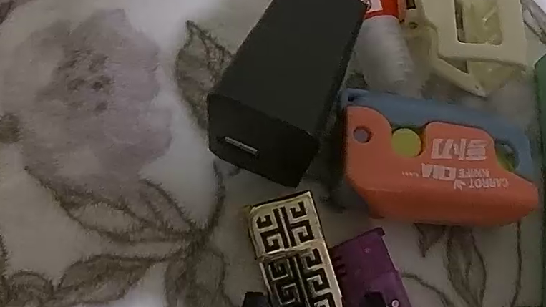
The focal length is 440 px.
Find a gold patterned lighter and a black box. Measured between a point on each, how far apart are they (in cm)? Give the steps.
Gold patterned lighter: pixel (288, 239), depth ~ 12.5 cm
Black box: pixel (273, 103), depth ~ 10.5 cm
Gap in the image plane ~ 3.5 cm
Depth gap = 12.5 - 10.5 = 2.0 cm
Distance = sqrt(gap in the image plane**2 + depth gap**2) = sqrt(3.5**2 + 2.0**2) = 4.0 cm
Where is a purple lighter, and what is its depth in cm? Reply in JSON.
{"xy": [364, 268], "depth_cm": 13.2}
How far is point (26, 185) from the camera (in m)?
0.127
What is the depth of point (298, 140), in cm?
10.9
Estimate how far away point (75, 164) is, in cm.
13.2
